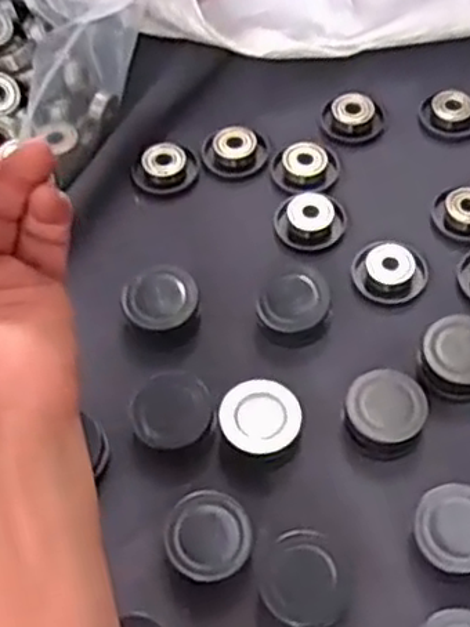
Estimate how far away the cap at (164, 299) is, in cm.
38.4
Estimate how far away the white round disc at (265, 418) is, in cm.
35.2
